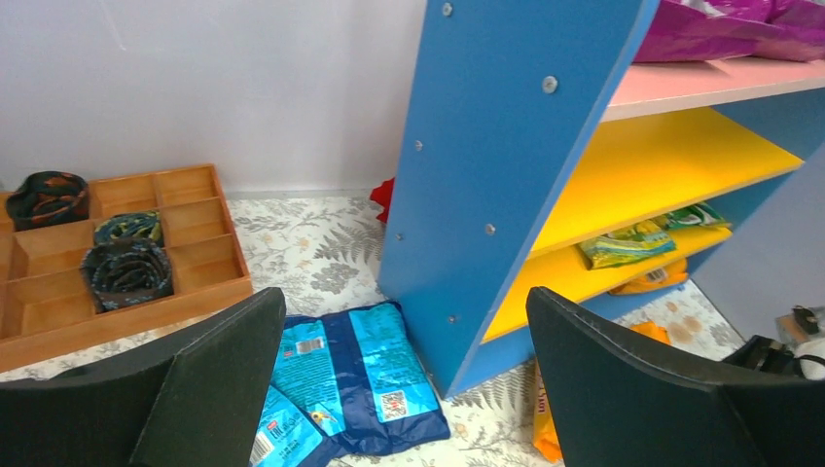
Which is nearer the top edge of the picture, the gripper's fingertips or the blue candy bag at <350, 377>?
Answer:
the gripper's fingertips
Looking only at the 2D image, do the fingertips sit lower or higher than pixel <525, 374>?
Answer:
higher
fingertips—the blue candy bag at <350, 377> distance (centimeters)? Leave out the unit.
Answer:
36.3
